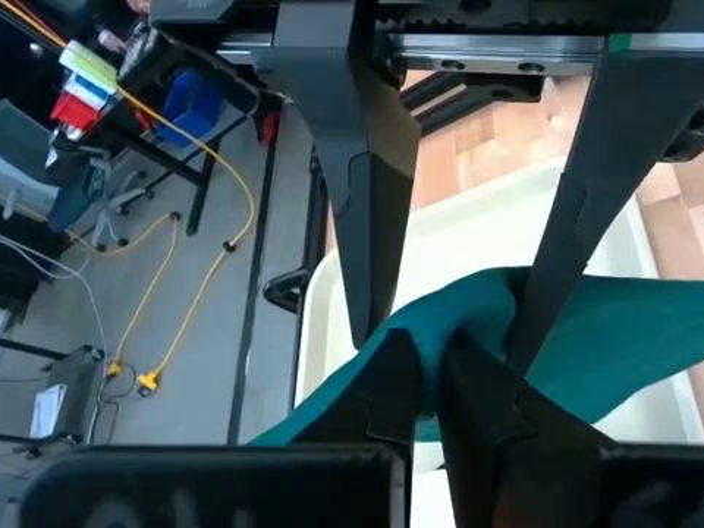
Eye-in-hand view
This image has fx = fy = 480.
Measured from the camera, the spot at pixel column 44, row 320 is 4366 mm away.
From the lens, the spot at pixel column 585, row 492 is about 38 mm away.
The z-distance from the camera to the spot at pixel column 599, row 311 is 123 mm.
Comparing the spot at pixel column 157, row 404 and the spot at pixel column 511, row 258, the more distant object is the spot at pixel column 157, row 404.
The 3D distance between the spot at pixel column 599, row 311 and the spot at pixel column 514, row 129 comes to 401 mm.
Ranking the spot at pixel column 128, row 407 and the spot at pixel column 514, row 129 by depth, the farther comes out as the spot at pixel column 128, row 407.
